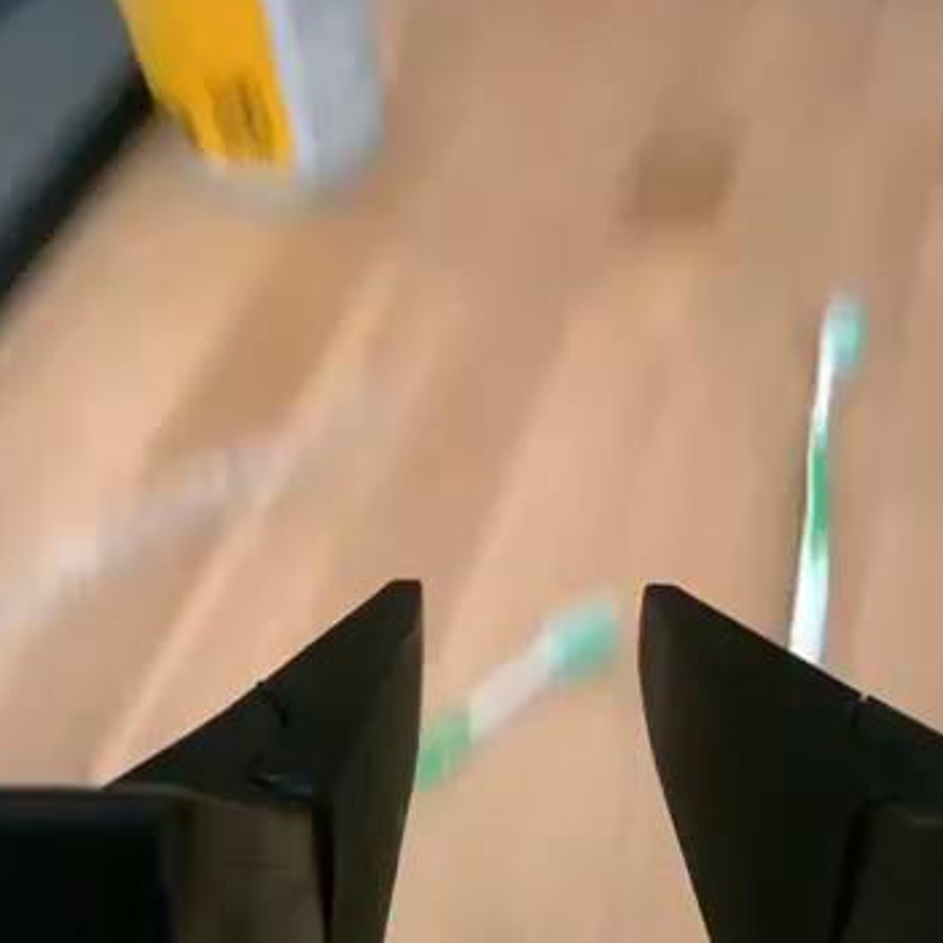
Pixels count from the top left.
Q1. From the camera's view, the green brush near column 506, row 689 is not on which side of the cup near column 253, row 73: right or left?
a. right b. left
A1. b

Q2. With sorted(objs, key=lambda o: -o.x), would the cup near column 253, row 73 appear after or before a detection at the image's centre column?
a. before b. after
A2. b

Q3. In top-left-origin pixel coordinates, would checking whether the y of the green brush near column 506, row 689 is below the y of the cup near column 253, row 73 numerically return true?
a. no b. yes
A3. a

